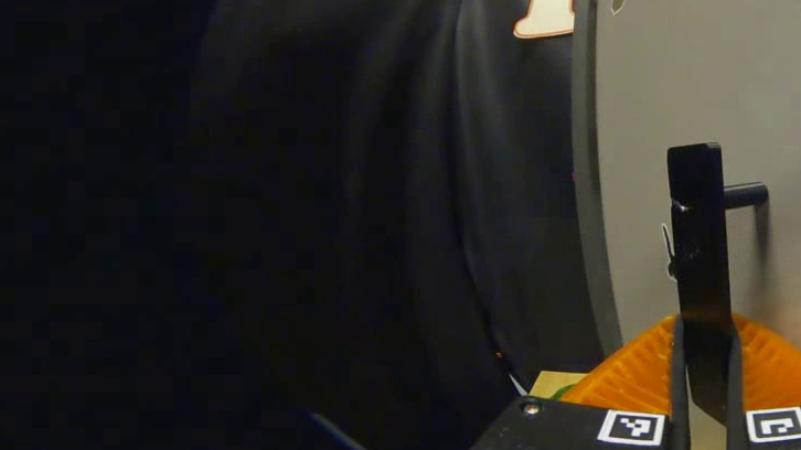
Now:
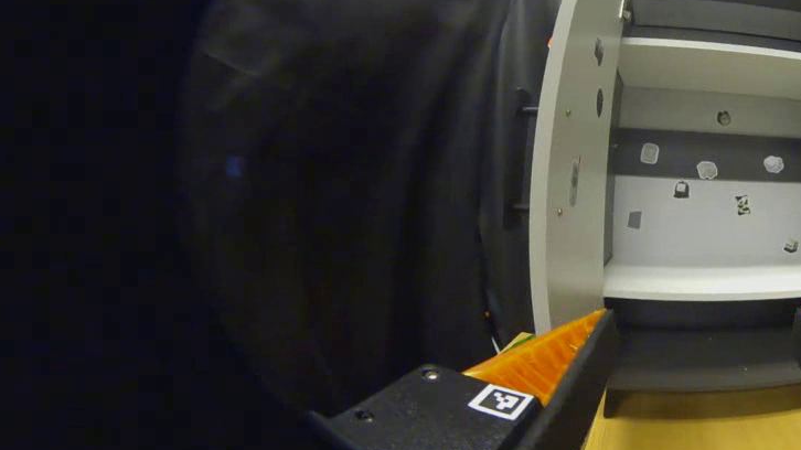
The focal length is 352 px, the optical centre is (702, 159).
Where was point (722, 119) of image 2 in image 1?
hidden
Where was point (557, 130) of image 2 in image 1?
moved
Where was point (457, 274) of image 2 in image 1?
[455, 324]
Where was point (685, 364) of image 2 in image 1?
hidden
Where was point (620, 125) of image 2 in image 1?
hidden
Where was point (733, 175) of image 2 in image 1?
hidden
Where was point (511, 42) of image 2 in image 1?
[470, 32]
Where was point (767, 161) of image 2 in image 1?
out of view
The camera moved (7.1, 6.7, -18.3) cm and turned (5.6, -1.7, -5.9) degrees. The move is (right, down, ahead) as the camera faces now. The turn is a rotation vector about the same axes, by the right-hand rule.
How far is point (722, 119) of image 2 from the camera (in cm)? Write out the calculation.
Match in image 1: hidden, so can't triangulate
Depth by eye ≈ 82.9 cm
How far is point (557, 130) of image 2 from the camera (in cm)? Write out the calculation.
Match in image 1: it moved, so can't triangulate
Depth by eye ≈ 28.8 cm
